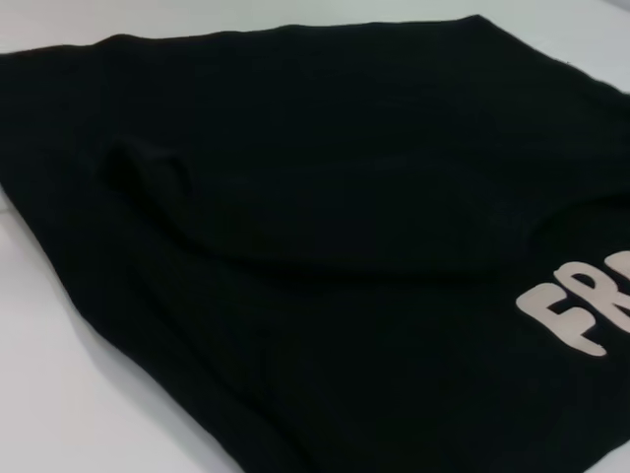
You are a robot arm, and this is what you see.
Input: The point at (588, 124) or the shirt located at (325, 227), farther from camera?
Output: It's the point at (588, 124).
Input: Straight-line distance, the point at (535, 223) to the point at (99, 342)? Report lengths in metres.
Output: About 0.241 metres.
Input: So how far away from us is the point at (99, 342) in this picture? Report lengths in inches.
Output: It's roughly 9.4 inches from the lens.
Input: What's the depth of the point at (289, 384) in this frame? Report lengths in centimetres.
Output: About 22.9 centimetres.
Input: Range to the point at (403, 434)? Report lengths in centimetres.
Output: It's about 22.4 centimetres away.
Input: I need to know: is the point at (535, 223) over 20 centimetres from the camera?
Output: Yes
